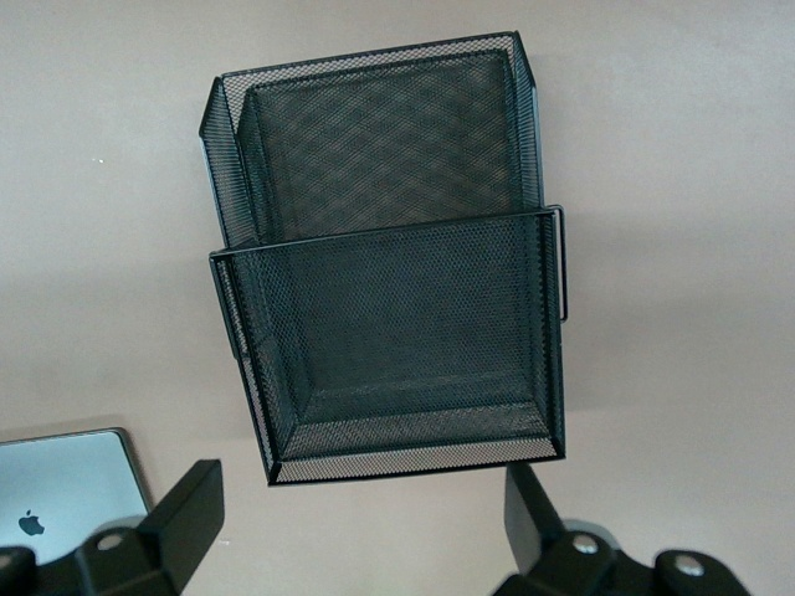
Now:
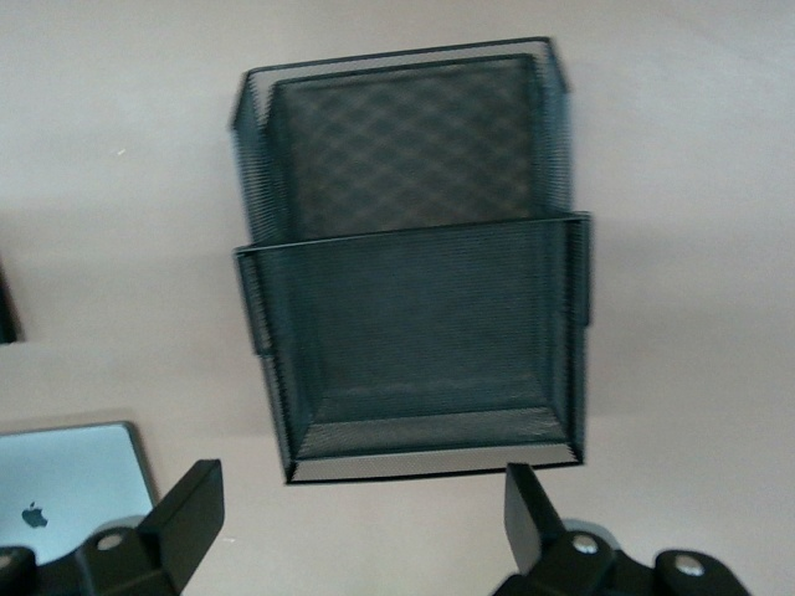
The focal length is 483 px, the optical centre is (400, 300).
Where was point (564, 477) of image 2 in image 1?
[550, 471]
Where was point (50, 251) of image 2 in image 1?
[34, 261]
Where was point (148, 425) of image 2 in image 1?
[139, 430]
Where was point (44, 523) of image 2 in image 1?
[40, 530]
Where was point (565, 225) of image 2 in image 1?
[537, 219]
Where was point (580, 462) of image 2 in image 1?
[562, 456]
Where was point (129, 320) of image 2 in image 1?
[116, 327]
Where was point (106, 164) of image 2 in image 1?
[85, 173]
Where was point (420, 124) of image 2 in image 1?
[395, 123]
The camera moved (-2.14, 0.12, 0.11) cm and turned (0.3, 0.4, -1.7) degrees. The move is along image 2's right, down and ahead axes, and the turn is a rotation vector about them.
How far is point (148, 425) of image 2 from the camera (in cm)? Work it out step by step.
Match in image 1: (139, 430)
Lens distortion: small
With the camera's turn undone = (139, 430) rotated by (-0.3, -0.4, 1.7) degrees = (130, 425)
Shift in x = 130 − 148 = -18 px
Pixels from centre = 130 − 400 = -270 px
Depth = (focal length × move right − pixels from centre × move ahead) / shift = (483 × (-2.14) − (-270) × 0.11) / (-18) = (-1033.62 − (-29.7)) / (-18) = -1003.92 / (-18) = 55.8 cm
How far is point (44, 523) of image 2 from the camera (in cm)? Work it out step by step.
Match in image 1: (40, 530)
Lens distortion: small
With the camera's turn undone = (40, 530) rotated by (-0.3, -0.4, 1.7) degrees = (27, 523)
Shift in x = 27 − 44 = -17 px
Pixels from centre = 27 − 400 = -373 px
Depth = (focal length × move right − pixels from centre × move ahead) / shift = (483 × (-2.14) − (-373) × 0.11) / (-17) = (-1033.62 − (-41.03)) / (-17) = -992.59 / (-17) = 58.4 cm
